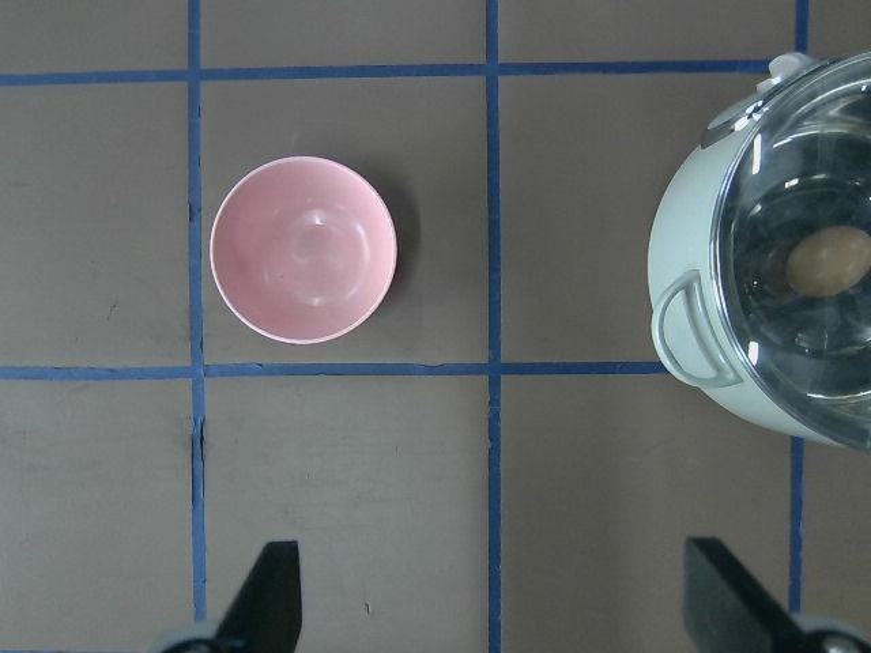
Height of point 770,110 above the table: 5.0 in
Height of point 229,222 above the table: 1.8 in
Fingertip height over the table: 13.6 in
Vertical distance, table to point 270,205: 1.0 in
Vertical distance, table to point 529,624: 0.0 in
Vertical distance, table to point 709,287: 5.1 in
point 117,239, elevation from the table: 0.0 in
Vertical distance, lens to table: 19.9 in
